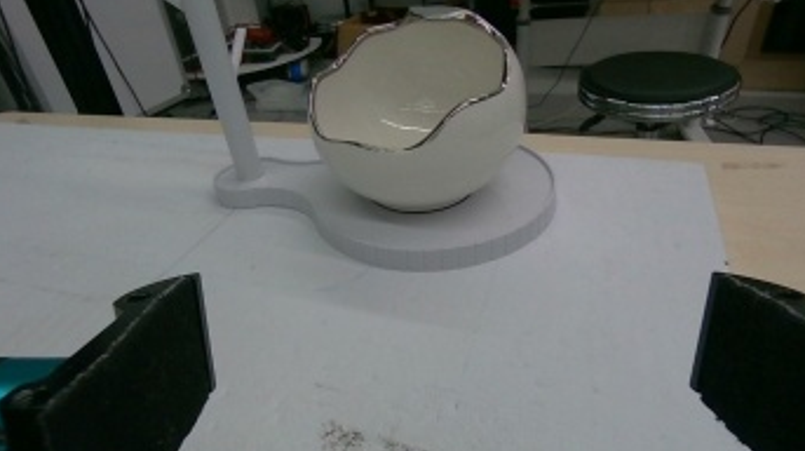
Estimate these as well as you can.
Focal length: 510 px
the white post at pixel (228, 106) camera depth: 36.0 cm.
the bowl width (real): 12.6 cm.
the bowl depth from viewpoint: 36.0 cm.
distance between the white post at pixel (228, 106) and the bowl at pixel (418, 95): 13.5 cm.
